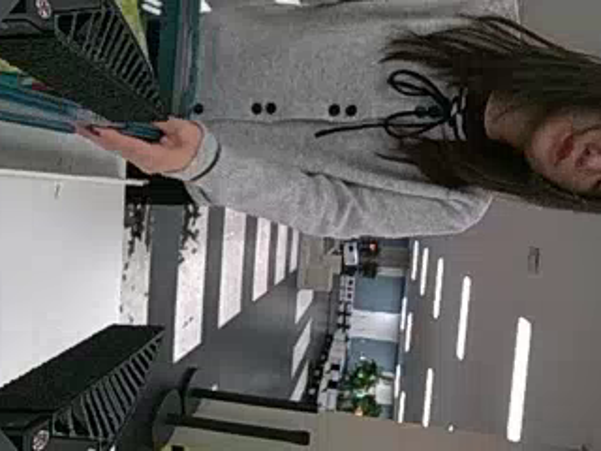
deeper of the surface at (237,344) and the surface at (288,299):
the surface at (288,299)
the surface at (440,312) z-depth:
801 cm
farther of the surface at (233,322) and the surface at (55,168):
the surface at (233,322)
